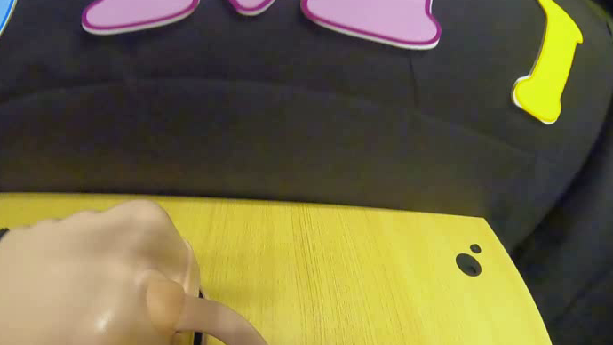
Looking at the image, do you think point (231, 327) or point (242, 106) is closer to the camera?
point (231, 327)

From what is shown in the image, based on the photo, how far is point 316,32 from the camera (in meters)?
0.254

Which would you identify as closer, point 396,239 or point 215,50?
point 215,50

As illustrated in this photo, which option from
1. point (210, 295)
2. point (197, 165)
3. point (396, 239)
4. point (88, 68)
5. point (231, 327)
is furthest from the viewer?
point (396, 239)

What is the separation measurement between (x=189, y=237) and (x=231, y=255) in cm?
7.7

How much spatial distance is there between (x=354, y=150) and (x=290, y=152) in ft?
0.283

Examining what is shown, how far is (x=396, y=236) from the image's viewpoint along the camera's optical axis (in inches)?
18.02

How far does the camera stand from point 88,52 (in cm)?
20.6

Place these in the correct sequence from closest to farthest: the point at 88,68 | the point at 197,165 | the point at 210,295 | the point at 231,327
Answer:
1. the point at 231,327
2. the point at 88,68
3. the point at 210,295
4. the point at 197,165

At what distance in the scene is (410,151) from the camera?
1.295 ft

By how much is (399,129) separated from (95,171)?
1.460 feet

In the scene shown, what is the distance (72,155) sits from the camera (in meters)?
0.313

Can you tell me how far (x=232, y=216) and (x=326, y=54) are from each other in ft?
1.027

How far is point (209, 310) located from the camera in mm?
94

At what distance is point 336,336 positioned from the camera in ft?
0.914

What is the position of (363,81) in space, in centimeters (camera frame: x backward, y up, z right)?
(-30.4, 11.9, 6.5)

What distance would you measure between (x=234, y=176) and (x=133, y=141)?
0.158 metres

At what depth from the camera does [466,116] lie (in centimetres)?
34.8

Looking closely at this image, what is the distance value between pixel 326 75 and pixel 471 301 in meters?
0.411

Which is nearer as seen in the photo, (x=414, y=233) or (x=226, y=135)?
(x=226, y=135)

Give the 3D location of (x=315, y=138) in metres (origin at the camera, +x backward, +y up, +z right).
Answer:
(-0.364, 0.050, 0.012)

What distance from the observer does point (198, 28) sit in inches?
8.99

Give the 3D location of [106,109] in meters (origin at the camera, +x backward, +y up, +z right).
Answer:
(-0.269, 0.099, -0.227)
